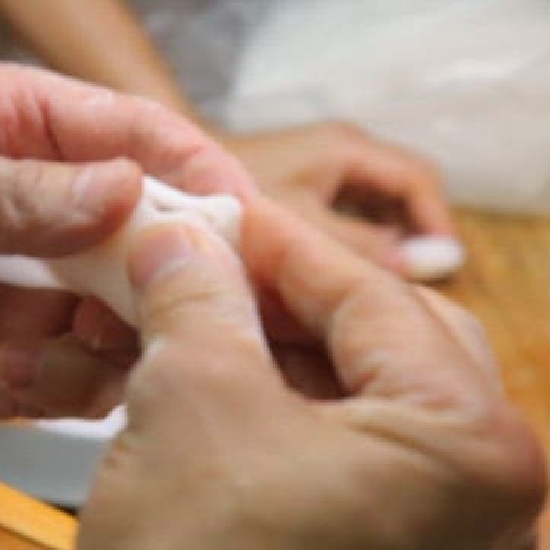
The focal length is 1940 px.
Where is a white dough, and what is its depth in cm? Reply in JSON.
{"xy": [116, 248], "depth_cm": 38.3}
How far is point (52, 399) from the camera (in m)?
0.44
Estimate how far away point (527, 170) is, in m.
0.56
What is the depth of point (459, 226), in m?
0.56
